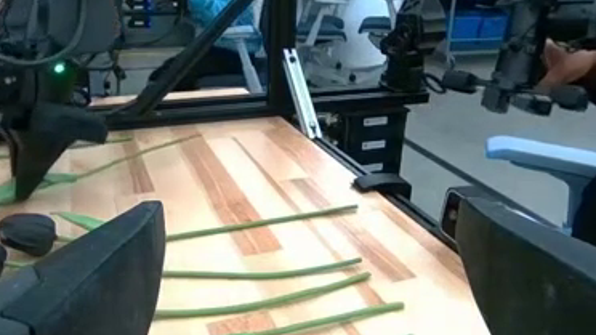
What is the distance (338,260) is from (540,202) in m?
2.245

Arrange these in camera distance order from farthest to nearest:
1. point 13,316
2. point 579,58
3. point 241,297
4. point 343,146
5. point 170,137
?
point 343,146, point 170,137, point 579,58, point 241,297, point 13,316

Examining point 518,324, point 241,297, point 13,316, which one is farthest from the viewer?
point 241,297

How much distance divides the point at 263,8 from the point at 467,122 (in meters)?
2.891

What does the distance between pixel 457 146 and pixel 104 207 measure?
2.754 m

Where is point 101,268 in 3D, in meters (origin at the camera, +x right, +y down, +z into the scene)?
(-0.029, 0.015, 0.075)

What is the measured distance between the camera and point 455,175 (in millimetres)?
2742

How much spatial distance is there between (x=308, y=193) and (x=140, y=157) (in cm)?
24.3

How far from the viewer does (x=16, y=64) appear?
1.415 feet

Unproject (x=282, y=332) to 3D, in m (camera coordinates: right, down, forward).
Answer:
(-0.012, 0.121, 0.389)

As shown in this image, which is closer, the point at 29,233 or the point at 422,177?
the point at 29,233

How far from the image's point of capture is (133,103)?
0.791 meters

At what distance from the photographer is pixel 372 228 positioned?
53.9 centimetres

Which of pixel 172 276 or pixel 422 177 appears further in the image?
pixel 422 177

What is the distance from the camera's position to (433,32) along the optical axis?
877mm

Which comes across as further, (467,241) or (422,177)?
(422,177)

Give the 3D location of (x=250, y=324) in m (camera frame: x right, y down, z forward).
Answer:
(-0.036, 0.118, 0.398)

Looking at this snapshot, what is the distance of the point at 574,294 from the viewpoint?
0.247ft

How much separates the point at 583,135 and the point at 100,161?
3.308 m

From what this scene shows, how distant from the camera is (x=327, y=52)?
11.702 feet

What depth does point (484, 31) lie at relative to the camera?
17.238 ft

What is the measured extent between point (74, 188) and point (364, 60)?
10.336ft

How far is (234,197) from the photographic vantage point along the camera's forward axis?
59.4cm
